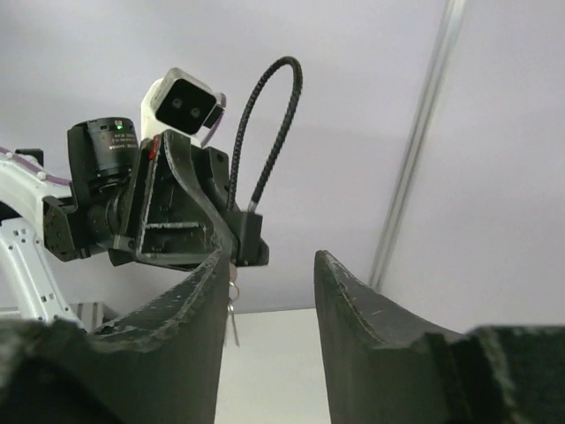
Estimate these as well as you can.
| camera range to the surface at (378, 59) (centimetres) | 85.8 |
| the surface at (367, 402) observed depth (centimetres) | 6.8 |
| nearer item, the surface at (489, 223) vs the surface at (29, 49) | surface at (29, 49) |
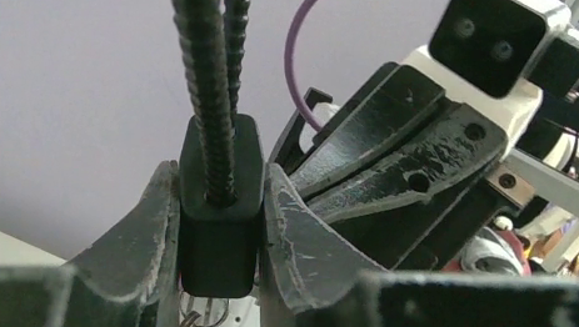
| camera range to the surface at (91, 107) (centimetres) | 78.7 |
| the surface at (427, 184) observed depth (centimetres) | 19.4 |
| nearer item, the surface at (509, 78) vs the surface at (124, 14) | surface at (509, 78) |
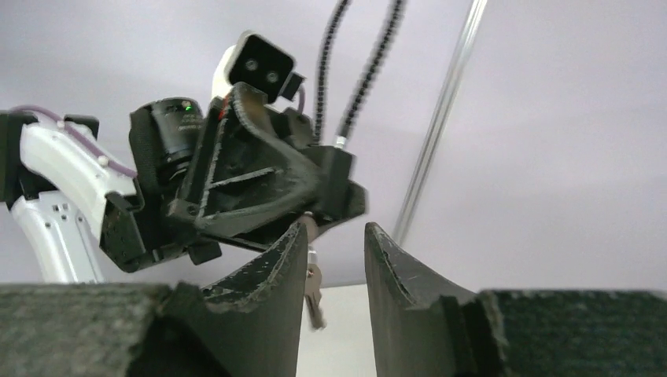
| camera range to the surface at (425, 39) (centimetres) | 85.3 |
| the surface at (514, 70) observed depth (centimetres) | 80.3 |
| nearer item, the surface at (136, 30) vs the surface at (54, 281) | surface at (54, 281) |
